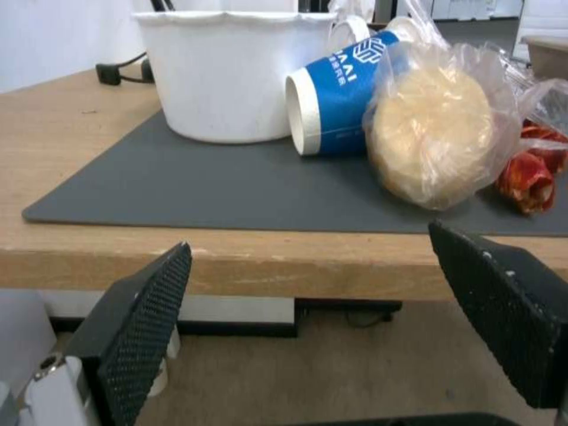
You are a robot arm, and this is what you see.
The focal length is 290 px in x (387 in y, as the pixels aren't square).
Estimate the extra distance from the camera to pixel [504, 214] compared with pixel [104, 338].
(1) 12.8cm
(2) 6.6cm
(1) 12.8cm

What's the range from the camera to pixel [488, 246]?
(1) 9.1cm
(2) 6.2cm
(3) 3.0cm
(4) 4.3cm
(1) 9.1cm

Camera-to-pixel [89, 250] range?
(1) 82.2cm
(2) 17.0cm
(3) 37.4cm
(2) 17.0cm

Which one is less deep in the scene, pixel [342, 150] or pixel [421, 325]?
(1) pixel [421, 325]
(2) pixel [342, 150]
(2) pixel [342, 150]

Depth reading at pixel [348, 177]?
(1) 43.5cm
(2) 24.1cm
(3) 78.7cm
(2) 24.1cm

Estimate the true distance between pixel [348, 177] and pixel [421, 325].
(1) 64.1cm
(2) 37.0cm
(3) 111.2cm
(3) 111.2cm

